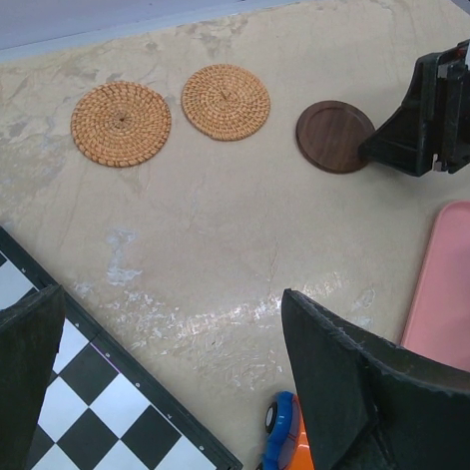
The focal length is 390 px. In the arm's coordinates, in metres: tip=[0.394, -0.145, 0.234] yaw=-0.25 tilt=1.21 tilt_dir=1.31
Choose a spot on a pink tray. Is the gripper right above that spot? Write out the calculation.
Pink tray: at (450, 330)
Spot straight below the gripper: (179, 347)
Error right in the image: about 0.255 m
Error up in the image: about 0.013 m
Image right, in the arm's axes = (cos(yaw), sin(yaw)) = (cos(-0.25), sin(-0.25)) = (0.969, -0.247)
Image up, in the arm's axes = (-sin(yaw), cos(yaw)) = (0.247, 0.969)
Move = error right * image right + error up * image up = 0.255 * (0.969, -0.247) + 0.013 * (0.247, 0.969) = (0.250, -0.050) m
New position = tip + move = (0.394, -0.145) + (0.250, -0.050) = (0.644, -0.195) m
Length of the move = sqrt(0.250^2 + (-0.050)^2) = 0.255 m
Lined up (within 0.02 m)? 0.255 >= 0.02, so no
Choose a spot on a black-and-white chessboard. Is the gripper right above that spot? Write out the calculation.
Black-and-white chessboard: at (109, 417)
Spot straight below the gripper: (179, 347)
Error right in the image: about -0.056 m
Error up in the image: about -0.056 m
Image right, in the arm's axes = (cos(yaw), sin(yaw)) = (cos(-0.25), sin(-0.25)) = (0.969, -0.247)
Image up, in the arm's axes = (-sin(yaw), cos(yaw)) = (0.247, 0.969)
Move = error right * image right + error up * image up = -0.056 * (0.969, -0.247) + (-0.056) * (0.247, 0.969) = (-0.068, -0.040) m
New position = tip + move = (0.394, -0.145) + (-0.068, -0.040) = (0.326, -0.185) m
Length of the move = sqrt((-0.068)^2 + (-0.040)^2) = 0.079 m
Lined up (within 0.02 m)? 0.079 >= 0.02, so no
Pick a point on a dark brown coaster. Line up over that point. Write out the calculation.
Dark brown coaster: at (332, 128)
Spot straight below the gripper: (179, 347)
Error right in the image: about 0.166 m
Error up in the image: about 0.230 m
Image right, in the arm's axes = (cos(yaw), sin(yaw)) = (cos(-0.25), sin(-0.25)) = (0.969, -0.247)
Image up, in the arm's axes = (-sin(yaw), cos(yaw)) = (0.247, 0.969)
Move = error right * image right + error up * image up = 0.166 * (0.969, -0.247) + 0.230 * (0.247, 0.969) = (0.218, 0.182) m
New position = tip + move = (0.394, -0.145) + (0.218, 0.182) = (0.612, 0.037) m
Length of the move = sqrt(0.218^2 + 0.182^2) = 0.284 m
Lined up before moving (within 0.02 m)? 0.284 >= 0.02, so no
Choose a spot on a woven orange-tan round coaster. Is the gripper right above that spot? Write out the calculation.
Woven orange-tan round coaster: at (122, 121)
Spot straight below the gripper: (179, 347)
Error right in the image: about -0.064 m
Error up in the image: about 0.234 m
Image right, in the arm's axes = (cos(yaw), sin(yaw)) = (cos(-0.25), sin(-0.25)) = (0.969, -0.247)
Image up, in the arm's axes = (-sin(yaw), cos(yaw)) = (0.247, 0.969)
Move = error right * image right + error up * image up = -0.064 * (0.969, -0.247) + 0.234 * (0.247, 0.969) = (-0.004, 0.243) m
New position = tip + move = (0.394, -0.145) + (-0.004, 0.243) = (0.390, 0.098) m
Length of the move = sqrt((-0.004)^2 + 0.243^2) = 0.243 m
Lined up (within 0.02 m)? 0.243 >= 0.02, so no
